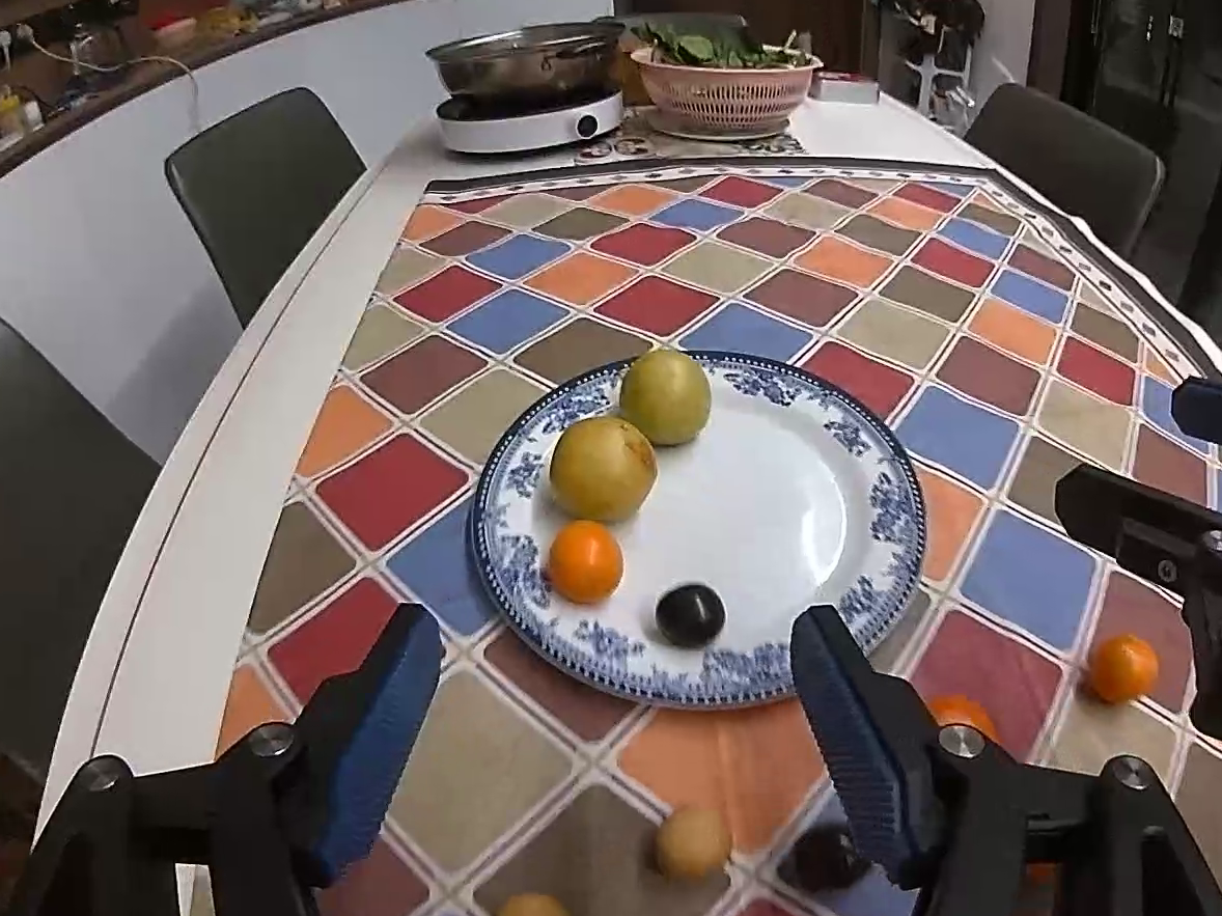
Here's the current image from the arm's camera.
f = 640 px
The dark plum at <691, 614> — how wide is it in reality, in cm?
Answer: 2.7 cm.
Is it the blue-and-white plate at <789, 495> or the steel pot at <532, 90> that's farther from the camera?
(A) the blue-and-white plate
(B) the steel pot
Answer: B
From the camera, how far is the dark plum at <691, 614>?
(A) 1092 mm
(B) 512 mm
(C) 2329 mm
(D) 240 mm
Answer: D
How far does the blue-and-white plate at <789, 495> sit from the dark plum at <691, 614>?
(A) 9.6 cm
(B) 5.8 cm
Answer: A
